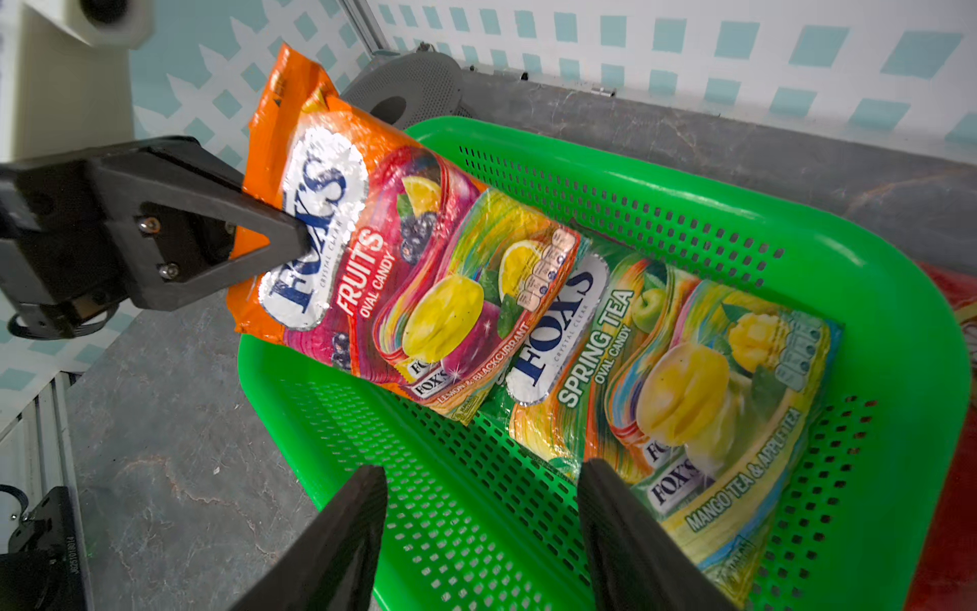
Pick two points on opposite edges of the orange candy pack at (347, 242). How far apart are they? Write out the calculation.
Actual span ≈ 15.2 cm
Opposite edges: (245, 177), (515, 351)
Apparent span = √((515 - 245)² + (351 - 177)²) = 321 px
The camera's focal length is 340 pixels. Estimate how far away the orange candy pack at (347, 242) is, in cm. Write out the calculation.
Depth = focal length × actual span / apparent span = 340 × 15.2 / 321 = 16.1 cm
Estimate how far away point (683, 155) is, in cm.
32.7
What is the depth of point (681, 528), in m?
0.15
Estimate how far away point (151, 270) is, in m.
0.16
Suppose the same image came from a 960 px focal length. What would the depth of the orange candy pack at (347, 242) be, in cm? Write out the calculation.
Depth = focal length × actual span / apparent span = 960 × 15.2 / 321 = 45.5 cm
